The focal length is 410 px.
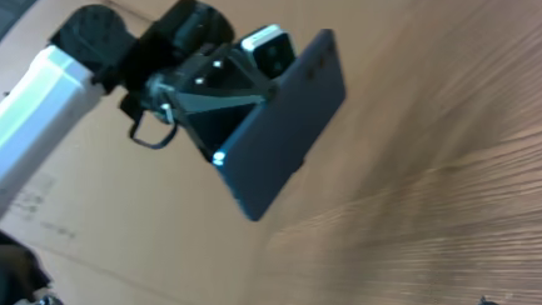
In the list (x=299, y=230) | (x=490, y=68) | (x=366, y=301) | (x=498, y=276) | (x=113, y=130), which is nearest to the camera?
(x=498, y=276)

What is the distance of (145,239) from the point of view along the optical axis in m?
0.96

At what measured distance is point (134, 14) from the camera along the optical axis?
109.1cm

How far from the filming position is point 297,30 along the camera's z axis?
2.941ft

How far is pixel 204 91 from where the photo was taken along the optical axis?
307 millimetres

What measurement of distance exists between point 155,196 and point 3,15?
108.55 inches

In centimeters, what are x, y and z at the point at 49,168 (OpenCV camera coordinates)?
(-51.3, 3.7, 94.4)

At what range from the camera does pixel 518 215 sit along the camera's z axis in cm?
28.8

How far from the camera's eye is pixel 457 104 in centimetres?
43.3

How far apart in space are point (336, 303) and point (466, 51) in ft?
1.10

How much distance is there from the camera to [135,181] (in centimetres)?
99.0

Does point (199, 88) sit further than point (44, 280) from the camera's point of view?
No

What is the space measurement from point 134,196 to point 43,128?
0.63 metres

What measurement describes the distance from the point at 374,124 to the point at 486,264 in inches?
14.28

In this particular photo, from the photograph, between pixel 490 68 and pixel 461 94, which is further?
pixel 461 94

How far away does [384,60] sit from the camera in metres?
0.72

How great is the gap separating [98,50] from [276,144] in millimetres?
196

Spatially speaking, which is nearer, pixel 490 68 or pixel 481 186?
pixel 481 186

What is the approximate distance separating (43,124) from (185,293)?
2.241ft

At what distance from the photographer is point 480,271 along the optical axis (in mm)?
299

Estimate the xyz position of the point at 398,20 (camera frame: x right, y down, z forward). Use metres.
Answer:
(0.231, -0.237, 0.739)

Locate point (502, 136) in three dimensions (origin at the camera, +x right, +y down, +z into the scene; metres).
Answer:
(0.197, -0.013, 0.341)

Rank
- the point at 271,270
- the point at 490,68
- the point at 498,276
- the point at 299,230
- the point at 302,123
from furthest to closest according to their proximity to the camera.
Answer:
the point at 271,270 → the point at 299,230 → the point at 490,68 → the point at 302,123 → the point at 498,276
